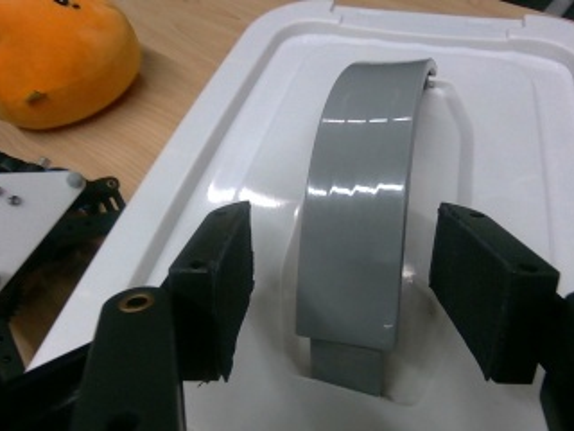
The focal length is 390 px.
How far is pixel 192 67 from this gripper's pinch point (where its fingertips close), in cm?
35.4

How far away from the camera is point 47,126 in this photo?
353 millimetres

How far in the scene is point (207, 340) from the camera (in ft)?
0.275

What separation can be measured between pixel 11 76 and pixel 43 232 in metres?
0.225

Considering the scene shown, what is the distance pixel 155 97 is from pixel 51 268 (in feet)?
0.619

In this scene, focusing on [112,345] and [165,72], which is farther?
[165,72]

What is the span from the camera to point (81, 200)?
9.18 inches

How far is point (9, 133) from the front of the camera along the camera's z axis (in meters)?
0.375

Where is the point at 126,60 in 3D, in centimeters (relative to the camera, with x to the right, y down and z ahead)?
(-14.4, -13.9, 35.5)

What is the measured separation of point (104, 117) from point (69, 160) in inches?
2.19

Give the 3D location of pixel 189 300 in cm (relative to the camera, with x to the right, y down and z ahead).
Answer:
(-2.0, 1.7, 8.1)

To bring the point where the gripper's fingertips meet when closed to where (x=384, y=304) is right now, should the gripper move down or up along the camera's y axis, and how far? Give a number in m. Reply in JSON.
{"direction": "down", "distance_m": 0.020}

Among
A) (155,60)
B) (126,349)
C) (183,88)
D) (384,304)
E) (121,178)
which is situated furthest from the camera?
(155,60)

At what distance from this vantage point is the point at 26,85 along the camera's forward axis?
321 mm

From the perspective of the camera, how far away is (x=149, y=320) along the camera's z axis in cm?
7.1

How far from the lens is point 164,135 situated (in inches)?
13.84

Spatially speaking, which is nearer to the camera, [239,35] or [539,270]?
[539,270]

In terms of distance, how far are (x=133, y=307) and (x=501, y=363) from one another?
7.7 centimetres

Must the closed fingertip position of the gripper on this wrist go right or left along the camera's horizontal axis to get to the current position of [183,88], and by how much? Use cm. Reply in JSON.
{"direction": "left", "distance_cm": 11.5}

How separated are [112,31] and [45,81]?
69 millimetres

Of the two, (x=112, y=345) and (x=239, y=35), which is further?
(x=239, y=35)

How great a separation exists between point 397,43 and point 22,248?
266mm

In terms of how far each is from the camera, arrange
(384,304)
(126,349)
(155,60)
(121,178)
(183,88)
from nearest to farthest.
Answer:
(126,349) < (384,304) < (121,178) < (183,88) < (155,60)

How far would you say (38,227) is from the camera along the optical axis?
0.546 feet

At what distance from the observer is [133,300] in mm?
77

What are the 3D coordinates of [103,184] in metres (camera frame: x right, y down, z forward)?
(-0.112, -0.019, 0.243)

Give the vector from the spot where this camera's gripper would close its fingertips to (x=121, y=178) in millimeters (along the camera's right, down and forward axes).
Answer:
(-150, -37, 214)
